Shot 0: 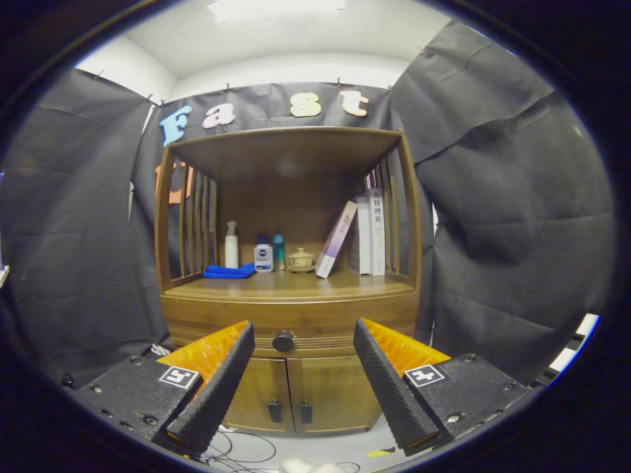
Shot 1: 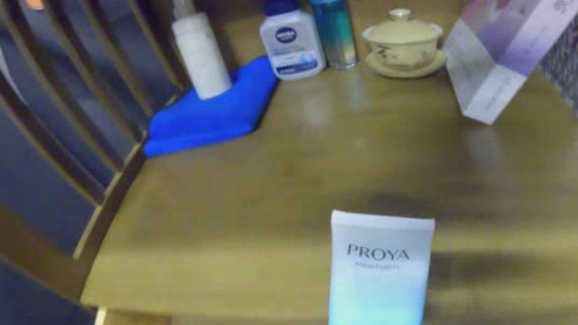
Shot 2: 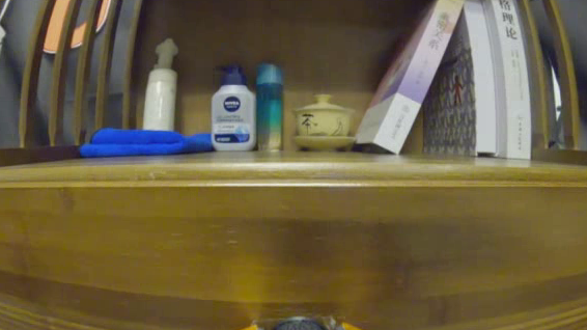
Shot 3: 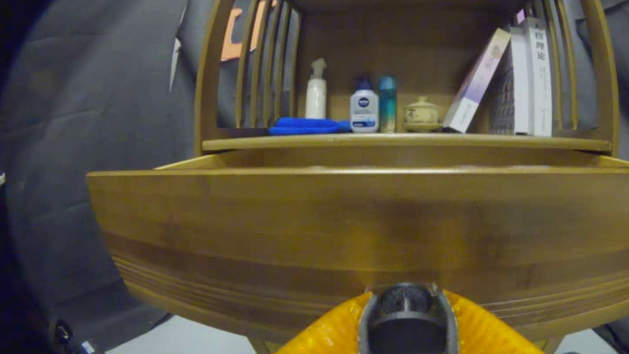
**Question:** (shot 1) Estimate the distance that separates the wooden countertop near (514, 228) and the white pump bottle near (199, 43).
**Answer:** 38.2 centimetres

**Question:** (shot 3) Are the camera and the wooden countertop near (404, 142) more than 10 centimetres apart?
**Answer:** Yes

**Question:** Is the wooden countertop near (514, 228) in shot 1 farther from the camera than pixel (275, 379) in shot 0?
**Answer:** No

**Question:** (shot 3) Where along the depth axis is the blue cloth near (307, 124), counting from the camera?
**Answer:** 52.2 centimetres

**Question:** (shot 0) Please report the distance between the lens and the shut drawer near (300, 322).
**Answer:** 35.9 centimetres

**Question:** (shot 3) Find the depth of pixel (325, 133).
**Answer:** 50.6 centimetres

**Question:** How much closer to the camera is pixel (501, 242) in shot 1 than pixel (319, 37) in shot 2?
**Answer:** 30.5 centimetres

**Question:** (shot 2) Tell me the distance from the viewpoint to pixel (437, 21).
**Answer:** 31.3 centimetres

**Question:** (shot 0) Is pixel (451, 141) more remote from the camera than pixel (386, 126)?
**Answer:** No

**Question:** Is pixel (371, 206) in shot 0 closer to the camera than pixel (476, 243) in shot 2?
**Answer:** No

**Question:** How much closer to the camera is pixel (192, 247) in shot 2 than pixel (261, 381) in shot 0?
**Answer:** 20.5 centimetres

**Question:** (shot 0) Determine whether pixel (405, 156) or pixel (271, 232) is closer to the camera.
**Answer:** Pixel (405, 156)

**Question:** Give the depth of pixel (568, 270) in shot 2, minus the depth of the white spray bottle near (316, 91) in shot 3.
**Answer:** -47.1 centimetres

